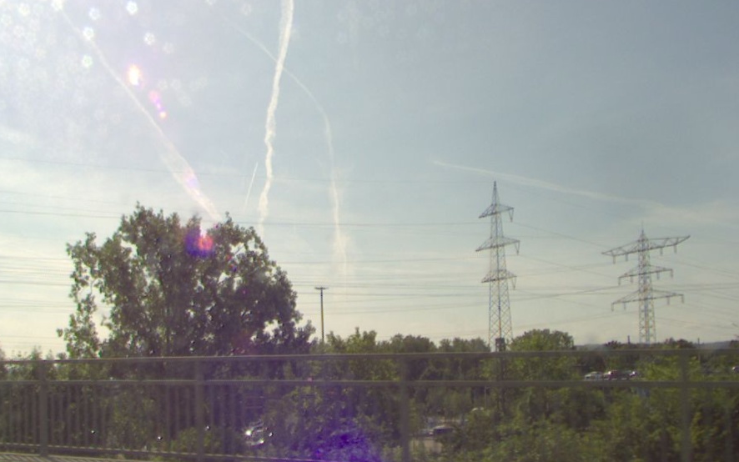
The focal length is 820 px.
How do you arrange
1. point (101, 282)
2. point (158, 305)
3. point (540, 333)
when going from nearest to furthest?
point (158, 305), point (101, 282), point (540, 333)

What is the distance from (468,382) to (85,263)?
50.8 metres

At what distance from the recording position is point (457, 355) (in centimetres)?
794

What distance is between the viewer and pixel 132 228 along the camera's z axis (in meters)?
51.0

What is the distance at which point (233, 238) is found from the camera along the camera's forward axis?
5557cm

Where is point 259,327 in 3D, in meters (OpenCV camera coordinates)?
(-8.29, 6.86, 60.17)

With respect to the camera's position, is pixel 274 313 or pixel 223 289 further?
pixel 274 313

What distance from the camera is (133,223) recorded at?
166 feet

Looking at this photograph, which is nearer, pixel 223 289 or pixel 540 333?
pixel 223 289

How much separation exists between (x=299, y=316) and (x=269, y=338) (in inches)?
215

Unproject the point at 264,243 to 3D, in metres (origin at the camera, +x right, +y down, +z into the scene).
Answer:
(-7.46, 0.85, 57.08)

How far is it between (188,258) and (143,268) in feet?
31.6

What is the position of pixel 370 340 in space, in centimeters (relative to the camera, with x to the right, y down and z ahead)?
(-5, 748, 5827)

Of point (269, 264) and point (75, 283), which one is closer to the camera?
point (75, 283)

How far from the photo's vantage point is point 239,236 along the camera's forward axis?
55556 mm

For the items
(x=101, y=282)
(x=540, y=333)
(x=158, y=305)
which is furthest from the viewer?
(x=540, y=333)

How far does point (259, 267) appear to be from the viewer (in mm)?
56910

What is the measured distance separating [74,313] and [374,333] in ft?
68.1

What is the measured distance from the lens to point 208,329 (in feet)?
165

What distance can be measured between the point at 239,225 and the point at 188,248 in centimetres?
651

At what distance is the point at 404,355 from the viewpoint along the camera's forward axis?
320 inches

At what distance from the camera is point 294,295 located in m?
55.4

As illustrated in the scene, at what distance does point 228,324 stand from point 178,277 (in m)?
4.72
